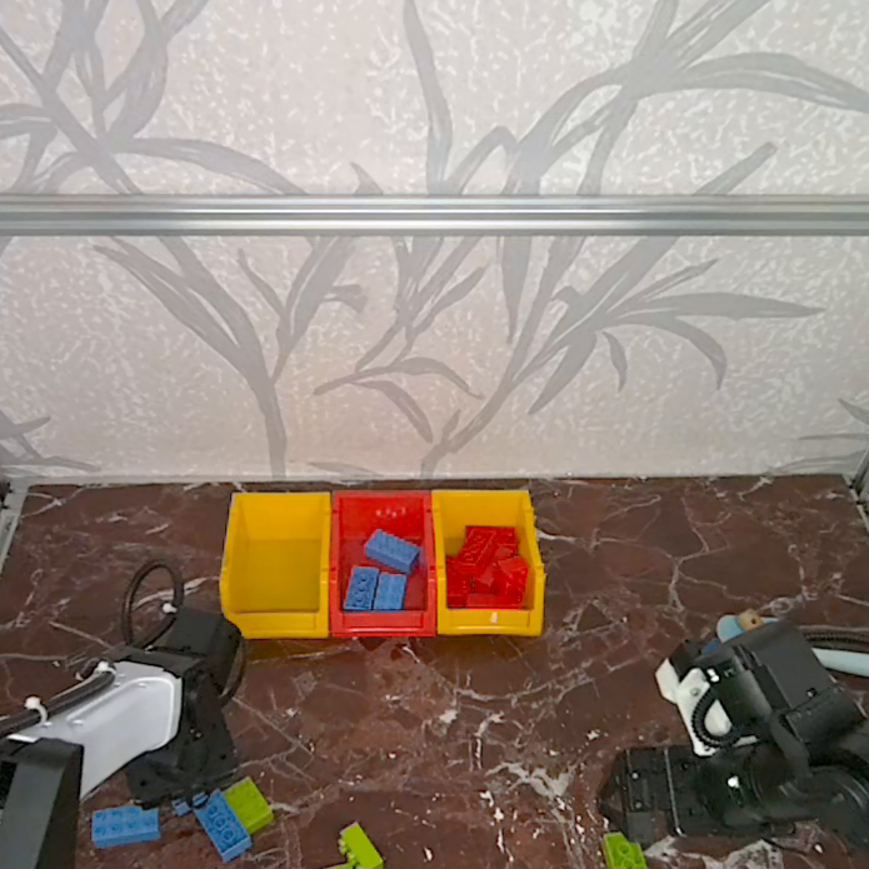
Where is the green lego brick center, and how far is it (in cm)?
(356, 847), 88.7 cm
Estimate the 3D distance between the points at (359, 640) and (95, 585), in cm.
33.7
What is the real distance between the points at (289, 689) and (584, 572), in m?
0.393
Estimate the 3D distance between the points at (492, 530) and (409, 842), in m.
0.391
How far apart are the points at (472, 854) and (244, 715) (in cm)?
28.9
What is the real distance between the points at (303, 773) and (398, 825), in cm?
11.5
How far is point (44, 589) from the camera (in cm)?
112.4
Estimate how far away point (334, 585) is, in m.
1.036
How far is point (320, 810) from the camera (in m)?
0.941
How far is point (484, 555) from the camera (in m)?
1.087
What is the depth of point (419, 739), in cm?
99.2
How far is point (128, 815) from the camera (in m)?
0.920
